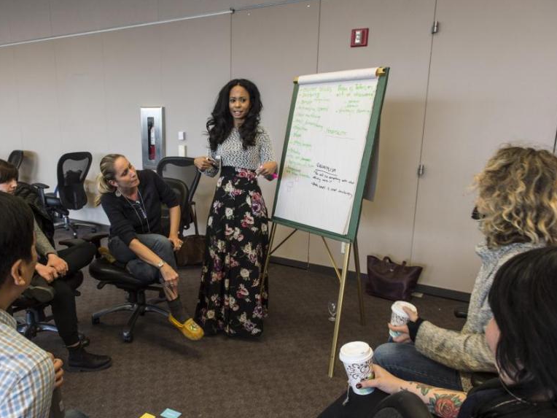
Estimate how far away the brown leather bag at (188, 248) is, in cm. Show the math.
Edge pixels: (191, 234), (190, 267)
Real size ≈ 29.6 cm
Size in the image = sqrt((191 - 190)^2 + (267 - 234)^2) = 33 px
Focal length ≈ 420 px
Distance = focal length * real size / size in the image = 420 * 29.6 / 33 = 376.7 cm
